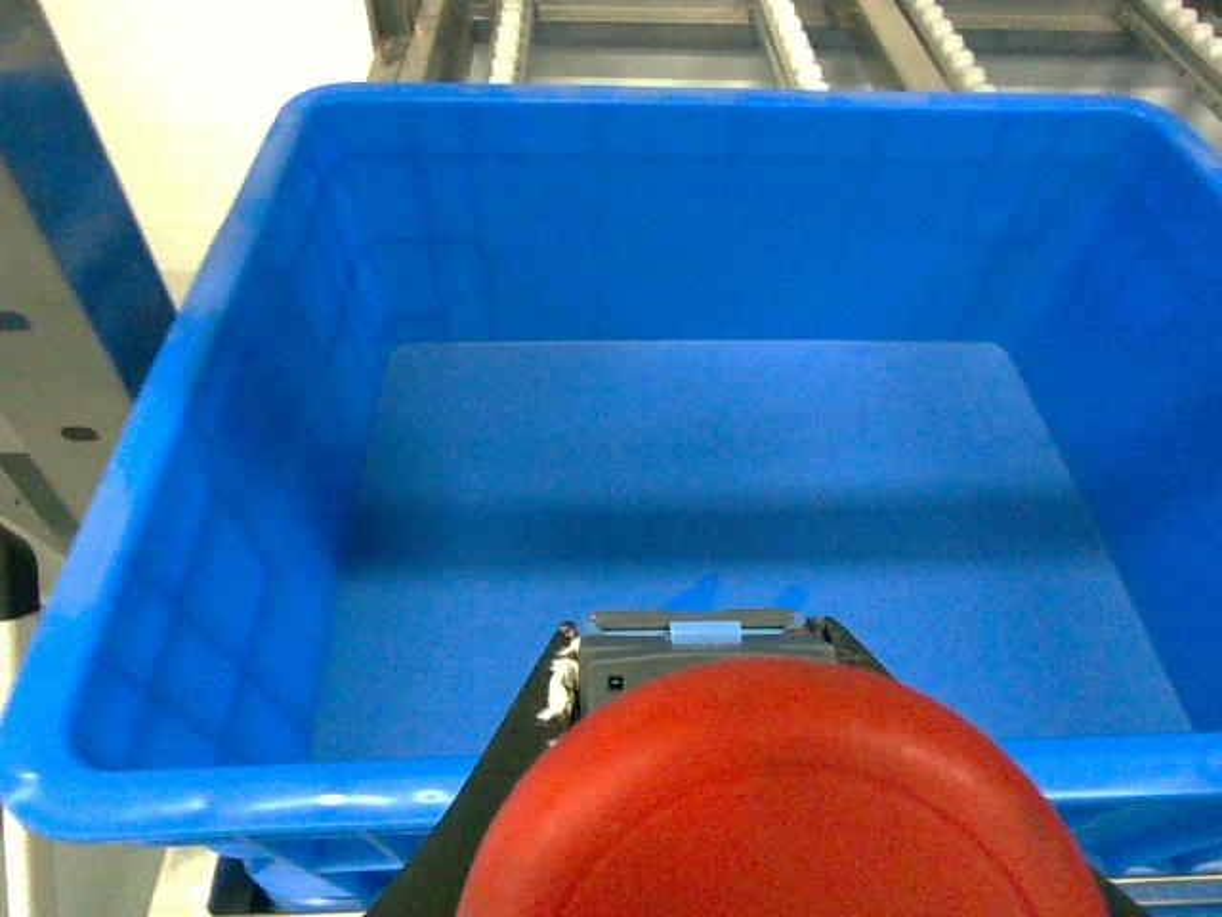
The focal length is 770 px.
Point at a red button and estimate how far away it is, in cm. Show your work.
Pixel: (781, 793)
Edge pixels: (514, 787), (1037, 787)
Span in pixels = 1037 - 514 = 523 px
Real span: about 4.6 cm
Distance = focal length * real span / span in pixels = 770 * 4.6 / 523 = 6.8 cm
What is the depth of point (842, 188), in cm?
38.9
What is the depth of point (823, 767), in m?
0.065
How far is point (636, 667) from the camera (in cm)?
8.8
